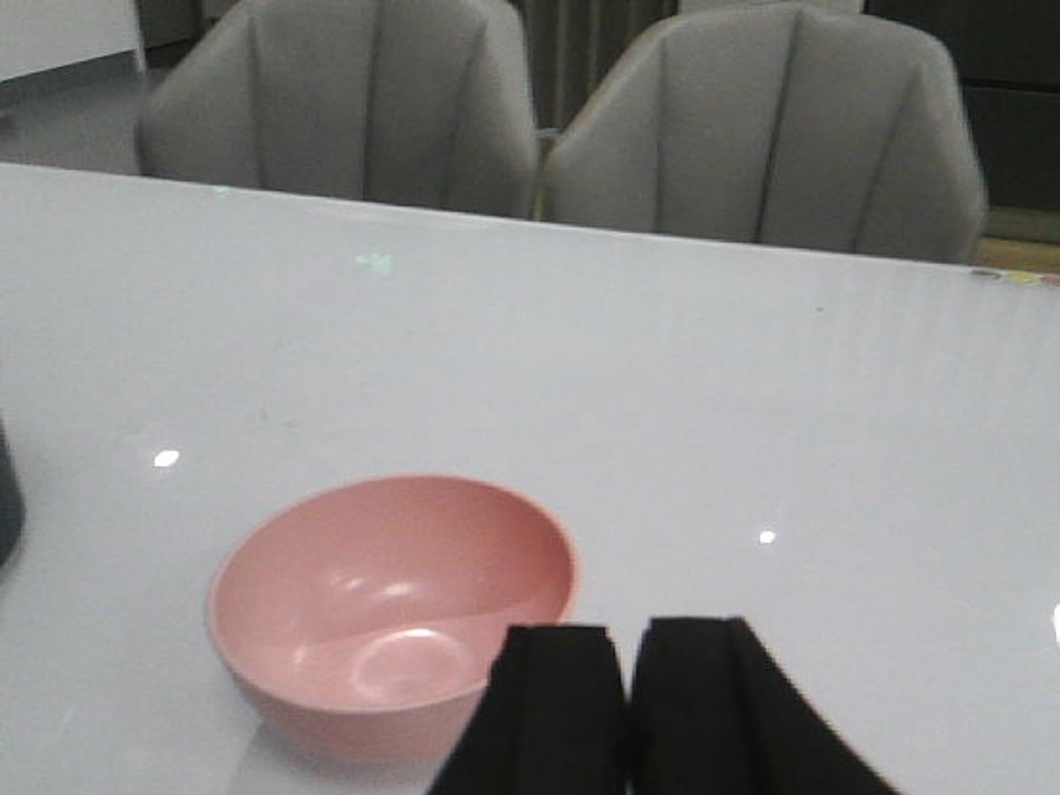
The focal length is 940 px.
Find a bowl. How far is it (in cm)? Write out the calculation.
Pixel: (363, 610)
Endpoints: (271, 726), (488, 484)
Size in pixels = √((488 − 271)² + (726 − 484)²) = 325 px
Actual size ≈ 13.3 cm
Distance from the camera = focal length × actual size ÷ size in pixels = 940 × 13.3 ÷ 325 = 38.5 cm
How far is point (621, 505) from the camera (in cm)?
50.2
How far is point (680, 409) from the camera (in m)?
0.594
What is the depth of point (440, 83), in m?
1.121
